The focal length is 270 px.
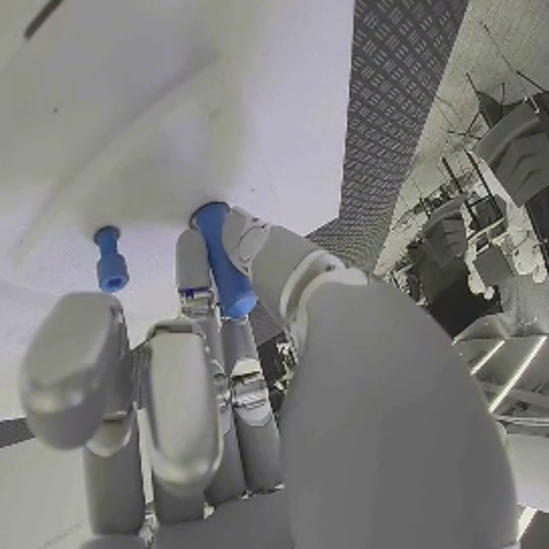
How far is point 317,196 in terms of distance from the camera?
0.194 m

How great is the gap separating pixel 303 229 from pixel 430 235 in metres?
1.715

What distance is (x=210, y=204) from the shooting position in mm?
139

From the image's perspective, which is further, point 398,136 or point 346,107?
point 398,136

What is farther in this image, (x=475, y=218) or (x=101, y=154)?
(x=475, y=218)

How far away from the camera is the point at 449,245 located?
1530 millimetres

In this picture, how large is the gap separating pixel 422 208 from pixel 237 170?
6.653 ft

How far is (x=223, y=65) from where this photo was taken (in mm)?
86

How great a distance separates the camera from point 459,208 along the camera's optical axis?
1458 millimetres

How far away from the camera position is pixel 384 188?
24.7 centimetres

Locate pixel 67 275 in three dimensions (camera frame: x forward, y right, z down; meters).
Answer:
(0.117, -0.105, -0.003)

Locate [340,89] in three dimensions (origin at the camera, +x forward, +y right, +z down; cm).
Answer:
(12.1, 3.0, -7.3)

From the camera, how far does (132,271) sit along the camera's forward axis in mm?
146

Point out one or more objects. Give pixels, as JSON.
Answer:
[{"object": "small blue peg", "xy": [221, 261]}]

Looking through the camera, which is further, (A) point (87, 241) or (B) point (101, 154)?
(A) point (87, 241)

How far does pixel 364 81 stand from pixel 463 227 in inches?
72.21

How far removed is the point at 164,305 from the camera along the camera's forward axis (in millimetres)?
204
